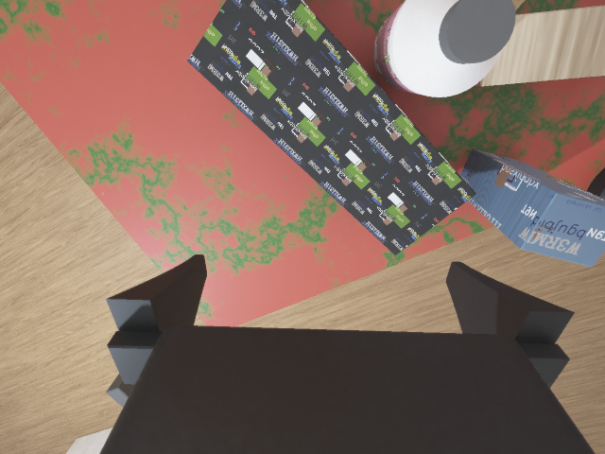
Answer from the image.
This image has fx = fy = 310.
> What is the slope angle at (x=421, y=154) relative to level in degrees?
around 0 deg
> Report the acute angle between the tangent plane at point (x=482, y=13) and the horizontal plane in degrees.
around 0 deg
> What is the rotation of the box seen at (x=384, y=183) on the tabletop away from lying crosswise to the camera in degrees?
around 43 deg
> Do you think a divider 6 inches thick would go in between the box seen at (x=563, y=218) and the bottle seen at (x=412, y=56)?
no
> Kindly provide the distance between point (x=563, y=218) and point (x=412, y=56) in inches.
around 5 inches
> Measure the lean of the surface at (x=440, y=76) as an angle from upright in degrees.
around 35 deg
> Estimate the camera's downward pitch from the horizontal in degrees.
around 64 deg
